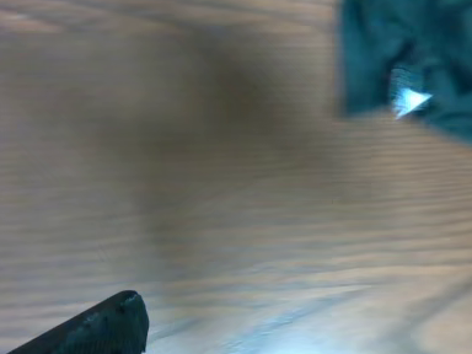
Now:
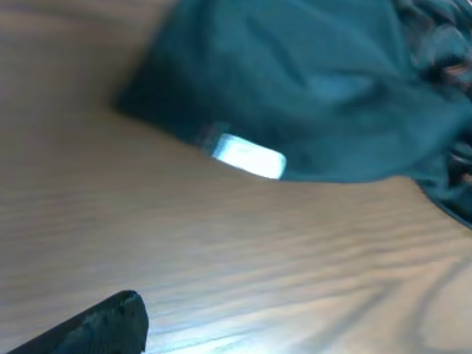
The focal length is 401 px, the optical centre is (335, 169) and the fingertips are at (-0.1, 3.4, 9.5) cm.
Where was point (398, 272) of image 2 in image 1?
out of view
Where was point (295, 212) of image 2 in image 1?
[417, 183]
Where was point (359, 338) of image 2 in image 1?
[470, 308]
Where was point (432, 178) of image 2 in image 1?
out of view
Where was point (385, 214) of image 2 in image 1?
out of view
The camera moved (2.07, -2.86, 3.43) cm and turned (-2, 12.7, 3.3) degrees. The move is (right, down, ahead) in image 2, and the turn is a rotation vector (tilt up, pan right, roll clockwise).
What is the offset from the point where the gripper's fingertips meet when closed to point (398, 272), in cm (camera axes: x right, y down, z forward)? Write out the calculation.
In image 1: out of view, so can't triangulate
Depth ≈ 28.5 cm
Right of the camera = (x - centre x) × depth / focal length = (398 - 335) × 28.5 / 401 = 4.5 cm
Down from the camera = (y - centre y) × depth / focal length = (272 - 169) × 28.5 / 401 = 7.3 cm
Offset = (right, down, depth) - fingertips = (4.5, 7.3, 28.5) - (-0.1, 3.4, 9.5) = (4.6, 3.9, 19.0) cm
Would closing now pinch that exact spot? no
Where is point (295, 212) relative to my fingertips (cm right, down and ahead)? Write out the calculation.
In image 1: (417, 183)
Lens distortion: small
Corrected for the turn = (417, 183) rotated by (2, -12.7, -3.3) degrees = (327, 167)
Parallax in y = 167 - 212 = -45 px
Pixels from centre = 167 - 169 = -2 px
Depth = (focal length × move down - pixels from centre × move ahead) / parallax = (401 × (-2.86) - (-2) × 3.43) / (-45) = (-1146.86 - (-6.86)) / (-45) = -1140 / (-45) = 25.3 cm
Right of the camera = (x - centre x) × depth / focal length = (295 - 335) × 25.3 / 401 = -2.5 cm
Down from the camera = (y - centre y) × depth / focal length = (212 - 169) × 25.3 / 401 = 2.7 cm
Offset = (right, down, depth) - fingertips = (-2.5, 2.7, 25.3) - (-0.1, 3.4, 9.5) = (-2.4, -0.7, 15.8) cm
Would closing now pinch that exact spot? no
